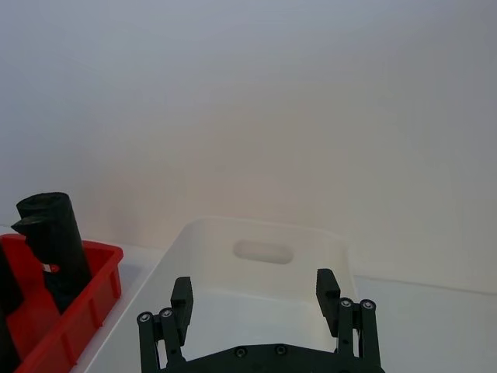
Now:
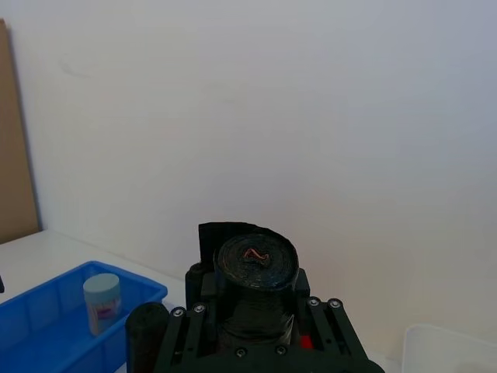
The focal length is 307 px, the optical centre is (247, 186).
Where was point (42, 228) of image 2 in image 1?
out of view
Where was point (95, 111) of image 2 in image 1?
out of view
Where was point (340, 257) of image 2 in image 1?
[142, 171]
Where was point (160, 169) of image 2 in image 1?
out of view
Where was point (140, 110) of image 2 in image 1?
out of view
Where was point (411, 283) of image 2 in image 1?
[204, 185]
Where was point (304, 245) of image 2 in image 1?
[108, 165]
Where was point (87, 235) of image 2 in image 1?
out of view
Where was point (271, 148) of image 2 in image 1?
[48, 62]
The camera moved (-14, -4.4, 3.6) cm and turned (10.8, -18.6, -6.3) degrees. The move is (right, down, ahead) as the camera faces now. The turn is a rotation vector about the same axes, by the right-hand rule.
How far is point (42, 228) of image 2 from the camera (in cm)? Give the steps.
Same point in image 1: out of view, so can't triangulate
Depth by eye ~ 82.0 cm
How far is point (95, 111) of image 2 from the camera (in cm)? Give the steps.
Same point in image 1: out of view, so can't triangulate
Depth by eye ~ 61.6 cm
